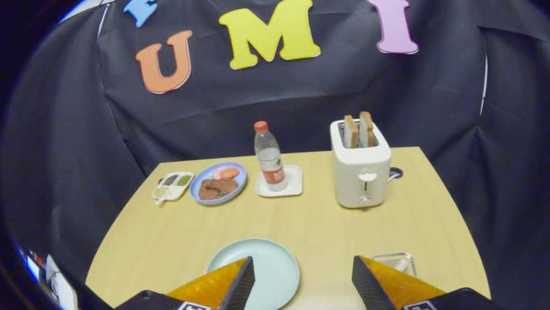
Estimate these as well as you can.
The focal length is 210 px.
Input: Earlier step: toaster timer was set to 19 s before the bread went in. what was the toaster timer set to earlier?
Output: 19 s
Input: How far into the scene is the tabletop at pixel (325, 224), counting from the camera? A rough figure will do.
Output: 454mm
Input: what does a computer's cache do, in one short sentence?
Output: It keeps frequently used data close at hand so it can be accessed faster.
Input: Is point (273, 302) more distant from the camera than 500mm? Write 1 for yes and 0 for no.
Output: 0
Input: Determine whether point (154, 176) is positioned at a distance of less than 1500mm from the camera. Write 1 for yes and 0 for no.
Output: 1
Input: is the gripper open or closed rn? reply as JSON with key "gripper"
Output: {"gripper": "open"}
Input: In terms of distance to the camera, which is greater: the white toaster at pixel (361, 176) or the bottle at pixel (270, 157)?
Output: The bottle
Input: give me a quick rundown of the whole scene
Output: A light wood table stands in front of a dark cloth backdrop with colourful letters on it. On the table are a white toaster with bread in it, a clear bottle with a red cap, a plate of food, a small divided dish and an empty pale plate. Two gripper fingers with orange pads show at the bottom edge.
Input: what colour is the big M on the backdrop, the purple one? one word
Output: Yellow
